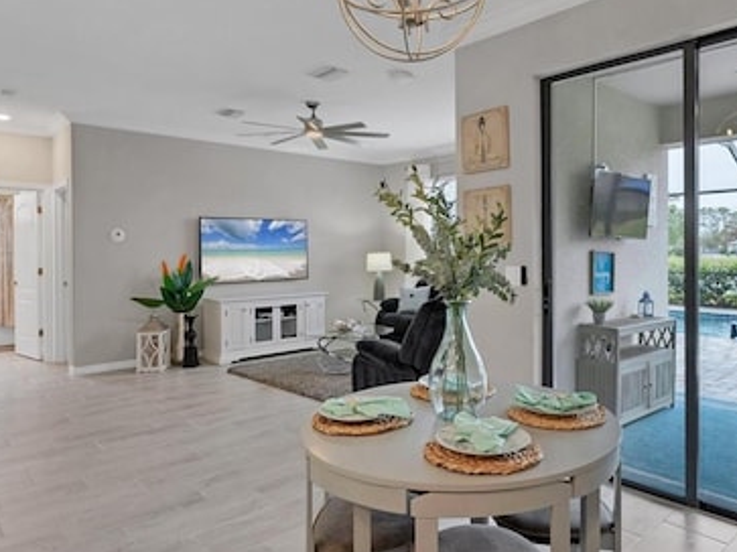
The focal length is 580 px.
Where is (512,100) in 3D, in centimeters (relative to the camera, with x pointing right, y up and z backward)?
(86, 104, -330)

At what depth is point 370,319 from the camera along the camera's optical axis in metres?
8.55

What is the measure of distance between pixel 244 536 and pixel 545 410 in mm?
1689

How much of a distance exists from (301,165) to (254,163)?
643 millimetres

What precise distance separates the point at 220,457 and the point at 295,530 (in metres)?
1.18

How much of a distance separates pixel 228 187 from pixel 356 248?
198 centimetres

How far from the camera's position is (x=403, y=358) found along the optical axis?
3934mm

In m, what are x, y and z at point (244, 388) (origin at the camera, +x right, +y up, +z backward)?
(-1.07, -1.01, -5.69)

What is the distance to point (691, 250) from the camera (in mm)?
2601

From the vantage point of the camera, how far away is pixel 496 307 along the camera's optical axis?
11.3 feet

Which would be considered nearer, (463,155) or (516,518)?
(516,518)

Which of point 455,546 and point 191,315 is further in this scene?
point 191,315

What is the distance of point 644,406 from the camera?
3198 millimetres

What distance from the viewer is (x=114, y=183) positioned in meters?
6.79

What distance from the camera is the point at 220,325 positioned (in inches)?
271

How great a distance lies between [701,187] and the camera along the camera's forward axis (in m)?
2.57

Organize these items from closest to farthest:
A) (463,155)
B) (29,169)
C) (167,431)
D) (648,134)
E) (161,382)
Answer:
(648,134)
(463,155)
(167,431)
(161,382)
(29,169)

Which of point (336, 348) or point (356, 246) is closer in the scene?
point (336, 348)

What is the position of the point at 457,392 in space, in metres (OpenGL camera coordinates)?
(0.28, -0.35, -1.76)

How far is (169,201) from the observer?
7127 mm

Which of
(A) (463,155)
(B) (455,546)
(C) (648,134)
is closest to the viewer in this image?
(B) (455,546)

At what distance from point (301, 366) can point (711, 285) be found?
459 cm

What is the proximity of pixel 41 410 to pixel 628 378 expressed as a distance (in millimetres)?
4490
